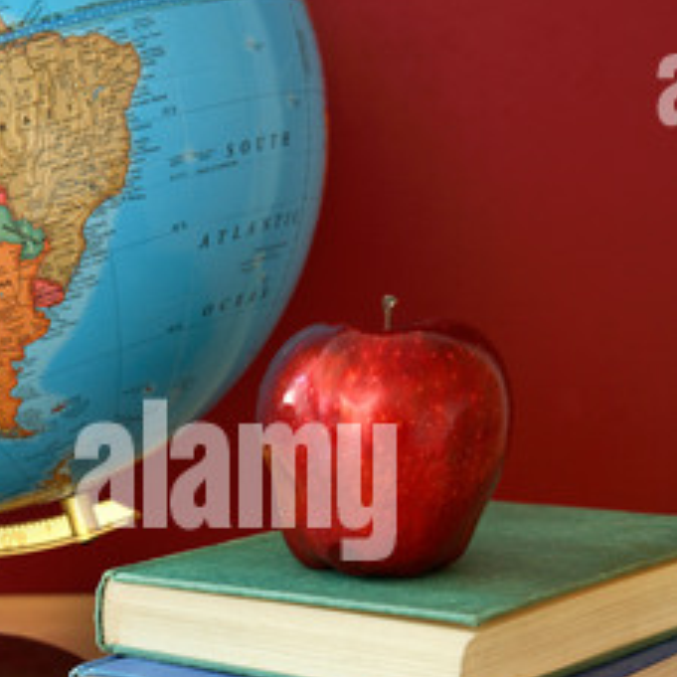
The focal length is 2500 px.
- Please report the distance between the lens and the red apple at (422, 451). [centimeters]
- about 76.7 cm
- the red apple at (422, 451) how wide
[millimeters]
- about 80 mm
